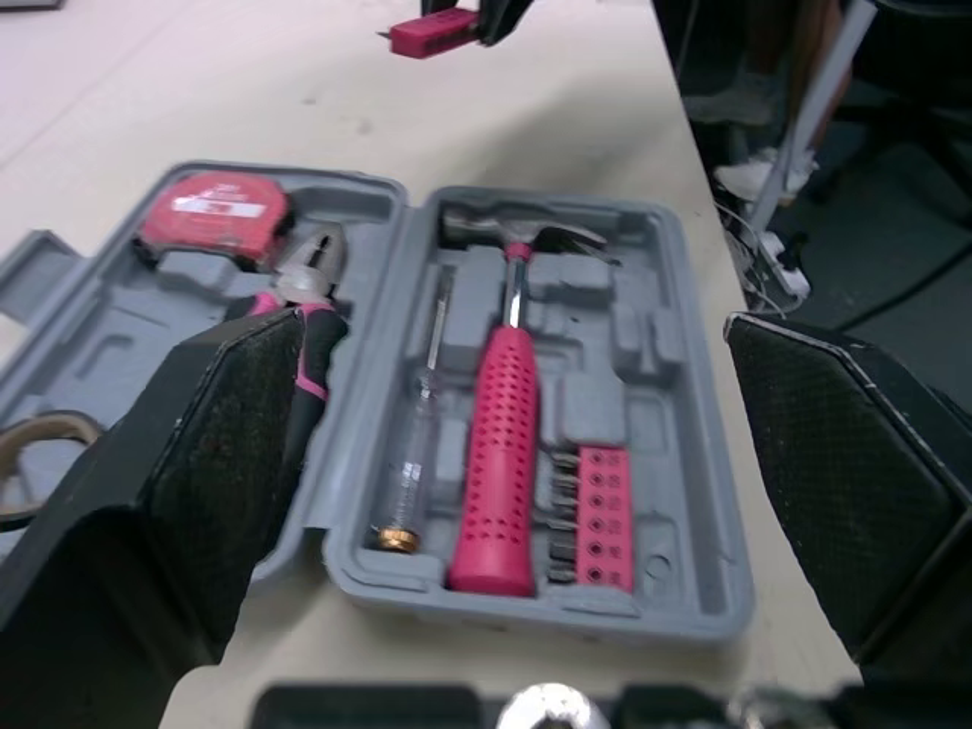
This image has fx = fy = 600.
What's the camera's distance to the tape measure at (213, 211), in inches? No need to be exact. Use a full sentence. The tape measure at (213, 211) lies at roughly 10 in from the camera.
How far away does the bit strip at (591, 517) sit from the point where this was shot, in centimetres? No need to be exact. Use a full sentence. The distance between the lens and the bit strip at (591, 517) is 18 cm.
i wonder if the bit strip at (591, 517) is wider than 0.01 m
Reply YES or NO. YES
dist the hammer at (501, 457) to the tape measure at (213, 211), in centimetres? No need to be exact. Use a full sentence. In the real scene, the hammer at (501, 457) and the tape measure at (213, 211) are separated by 17 cm, point to point.
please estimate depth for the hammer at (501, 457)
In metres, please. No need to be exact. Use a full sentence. The hammer at (501, 457) has a depth from the camera of 0.19 m.
